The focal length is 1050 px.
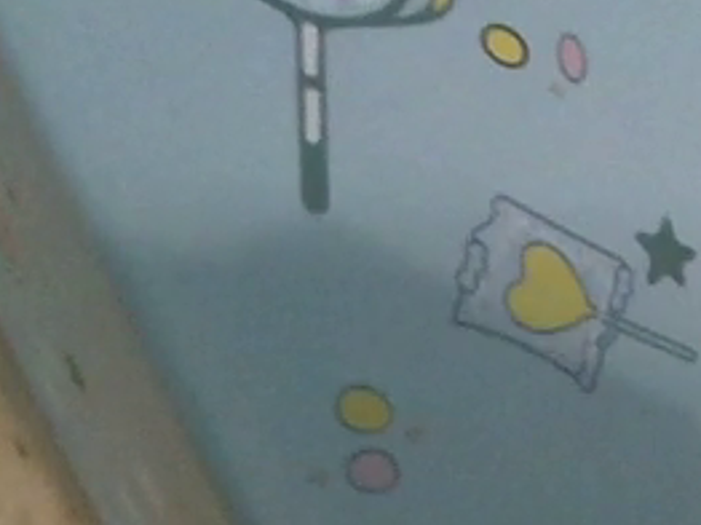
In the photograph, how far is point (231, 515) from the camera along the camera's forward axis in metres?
0.07

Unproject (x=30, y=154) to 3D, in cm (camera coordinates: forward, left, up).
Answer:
(7.5, 2.1, 0.7)

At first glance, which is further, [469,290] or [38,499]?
[38,499]

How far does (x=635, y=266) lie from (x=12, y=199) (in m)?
0.05

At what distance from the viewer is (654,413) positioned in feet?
0.27

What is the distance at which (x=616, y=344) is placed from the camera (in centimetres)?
8.2

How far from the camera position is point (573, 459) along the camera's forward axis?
7.9cm

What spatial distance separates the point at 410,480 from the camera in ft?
0.24

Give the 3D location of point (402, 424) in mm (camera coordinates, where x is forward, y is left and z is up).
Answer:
(75, -4, -12)

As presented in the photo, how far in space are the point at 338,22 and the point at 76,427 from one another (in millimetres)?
56

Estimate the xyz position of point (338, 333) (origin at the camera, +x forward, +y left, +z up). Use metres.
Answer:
(0.074, 0.001, -0.005)

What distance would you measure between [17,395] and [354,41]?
0.08 metres

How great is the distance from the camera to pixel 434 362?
76 millimetres

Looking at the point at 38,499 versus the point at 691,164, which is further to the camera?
the point at 38,499

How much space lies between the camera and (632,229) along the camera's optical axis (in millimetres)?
84

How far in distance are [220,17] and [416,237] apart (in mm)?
20

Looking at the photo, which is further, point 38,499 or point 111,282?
point 38,499

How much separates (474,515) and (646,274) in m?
0.03

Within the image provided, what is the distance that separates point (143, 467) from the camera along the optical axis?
0.297ft

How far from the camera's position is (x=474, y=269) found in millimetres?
78
